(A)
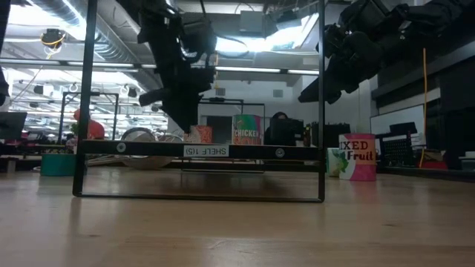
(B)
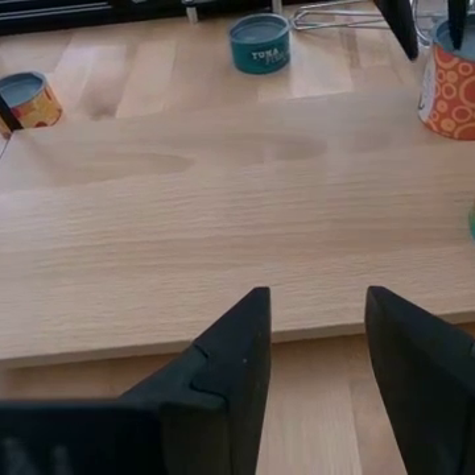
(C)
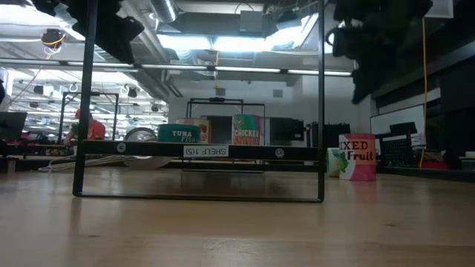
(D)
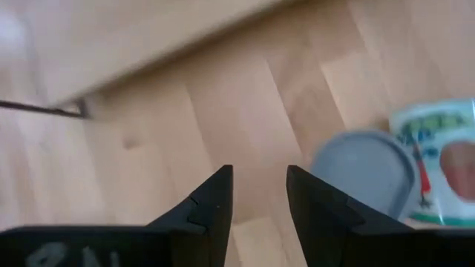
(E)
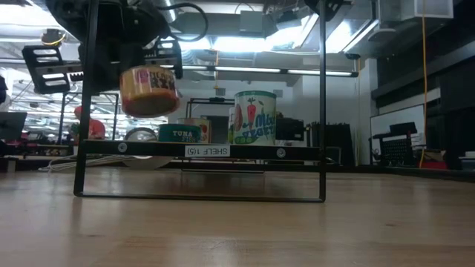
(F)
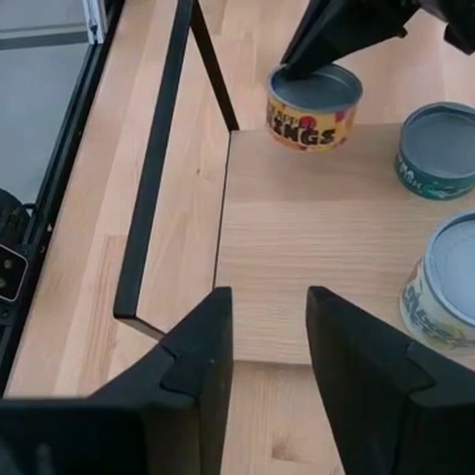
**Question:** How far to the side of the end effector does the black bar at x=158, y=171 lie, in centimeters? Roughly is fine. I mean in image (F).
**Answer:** left 5 cm

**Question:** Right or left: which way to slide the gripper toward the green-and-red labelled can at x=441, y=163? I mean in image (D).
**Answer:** right

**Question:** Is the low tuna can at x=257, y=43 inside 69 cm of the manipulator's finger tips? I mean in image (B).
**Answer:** yes

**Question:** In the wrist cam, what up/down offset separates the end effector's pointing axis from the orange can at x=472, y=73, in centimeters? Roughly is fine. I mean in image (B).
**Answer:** up 6 cm

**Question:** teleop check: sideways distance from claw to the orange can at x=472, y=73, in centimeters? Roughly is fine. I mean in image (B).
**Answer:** right 10 cm

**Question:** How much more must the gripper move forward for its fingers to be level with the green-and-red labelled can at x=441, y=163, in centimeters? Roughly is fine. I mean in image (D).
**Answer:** about 5 cm

